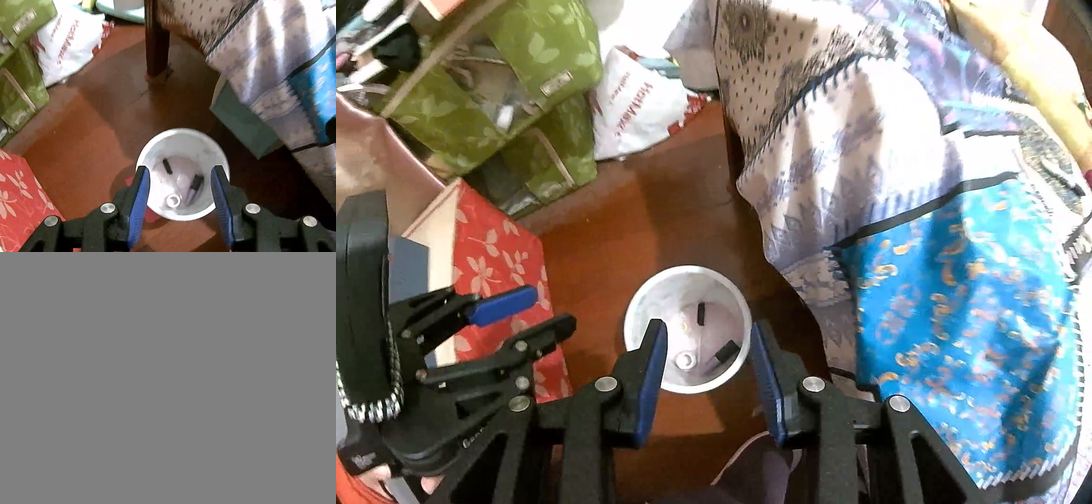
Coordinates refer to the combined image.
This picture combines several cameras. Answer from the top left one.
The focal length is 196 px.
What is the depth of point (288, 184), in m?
0.565
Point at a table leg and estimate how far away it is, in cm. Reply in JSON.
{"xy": [156, 44], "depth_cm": 51.3}
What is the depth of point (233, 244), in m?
0.064
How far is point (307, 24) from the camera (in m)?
0.189
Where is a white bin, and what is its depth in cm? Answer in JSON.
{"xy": [182, 173], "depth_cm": 51.5}
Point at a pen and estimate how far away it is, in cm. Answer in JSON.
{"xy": [195, 186], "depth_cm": 50.5}
